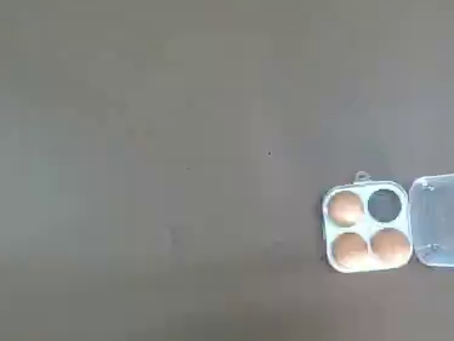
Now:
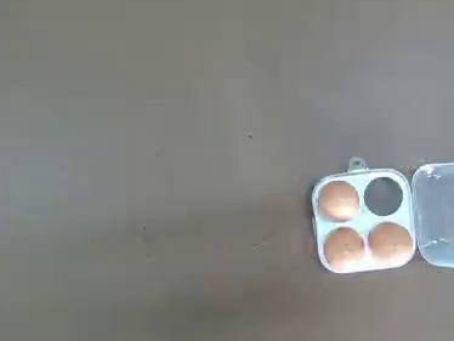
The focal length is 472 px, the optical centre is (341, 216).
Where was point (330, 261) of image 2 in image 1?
[338, 262]
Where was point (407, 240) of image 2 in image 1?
[405, 244]
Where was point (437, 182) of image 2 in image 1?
[431, 193]
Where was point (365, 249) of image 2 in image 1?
[369, 251]
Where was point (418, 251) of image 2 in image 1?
[414, 254]
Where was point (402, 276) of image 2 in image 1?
[401, 275]
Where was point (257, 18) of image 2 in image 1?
[278, 53]
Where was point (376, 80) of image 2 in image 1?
[379, 106]
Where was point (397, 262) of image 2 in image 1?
[396, 263]
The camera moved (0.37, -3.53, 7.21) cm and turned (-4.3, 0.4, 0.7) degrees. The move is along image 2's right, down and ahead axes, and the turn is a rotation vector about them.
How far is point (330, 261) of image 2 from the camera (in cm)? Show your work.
Same point in image 1: (338, 262)
Lens distortion: small
Corrected for the turn = (338, 262) rotated by (4.3, -0.4, -0.7) degrees = (335, 226)
Shift in y = 226 - 261 = -35 px
Pixels from centre = 226 - 216 = 10 px
Depth = (focal length * move down - pixels from centre * move ahead) / shift = (472 * (-3.53) - 10 * 7.21) / (-35) = (-1666.16 - 72.1) / (-35) = -1738.26 / (-35) = 49.7 cm
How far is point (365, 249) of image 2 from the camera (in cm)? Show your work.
Same point in image 1: (369, 251)
Lens distortion: small
Corrected for the turn = (369, 251) rotated by (4.3, -0.4, -0.7) degrees = (366, 215)
Shift in y = 215 - 249 = -34 px
Pixels from centre = 215 - 216 = -1 px
Depth = (focal length * move down - pixels from centre * move ahead) / shift = (472 * (-3.53) - (-1) * 7.21) / (-34) = (-1666.16 - (-7.21)) / (-34) = -1658.95 / (-34) = 48.8 cm
